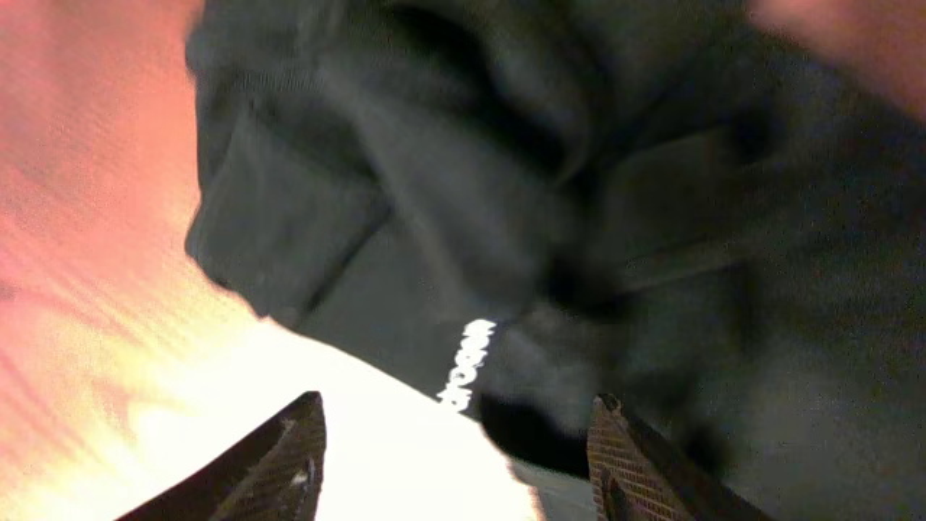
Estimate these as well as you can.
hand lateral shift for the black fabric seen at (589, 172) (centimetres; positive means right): 4.2
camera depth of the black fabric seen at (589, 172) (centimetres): 15.1
